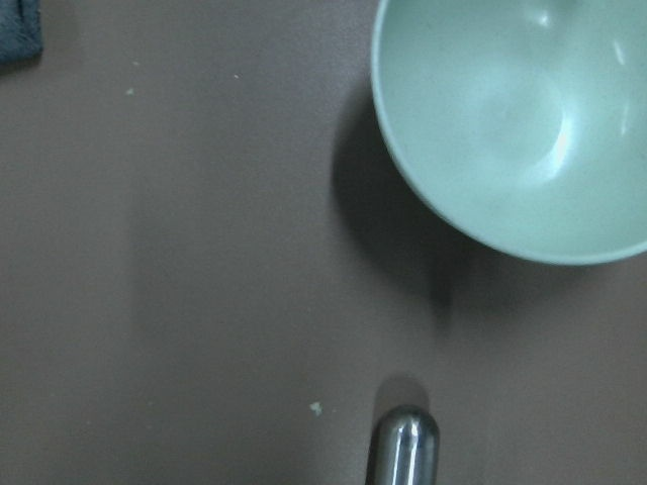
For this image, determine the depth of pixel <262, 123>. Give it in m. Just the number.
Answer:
0.207
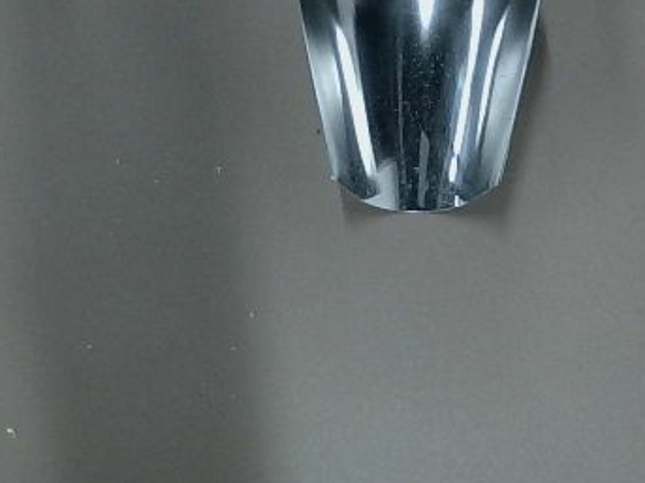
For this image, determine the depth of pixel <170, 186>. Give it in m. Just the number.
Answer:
0.378
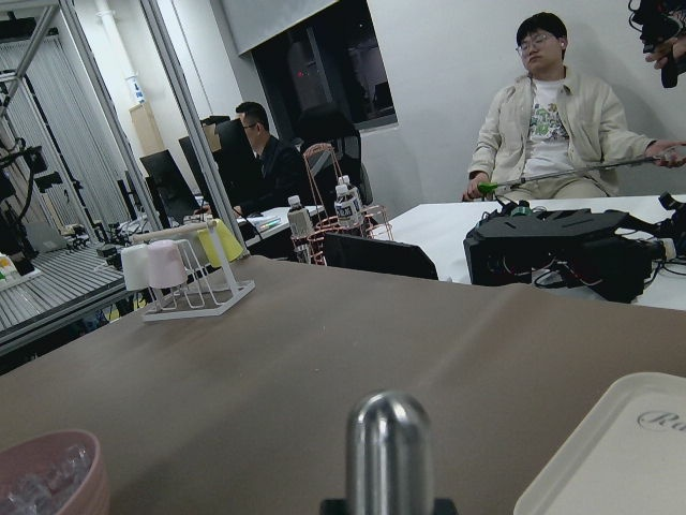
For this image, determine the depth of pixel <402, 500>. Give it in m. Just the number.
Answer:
0.114
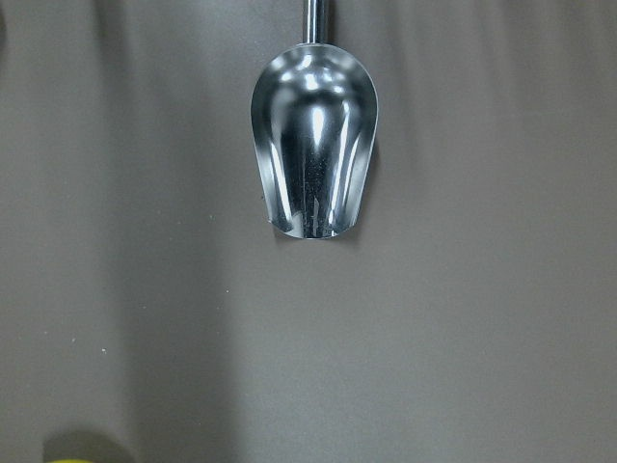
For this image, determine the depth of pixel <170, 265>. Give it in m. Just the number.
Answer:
0.371
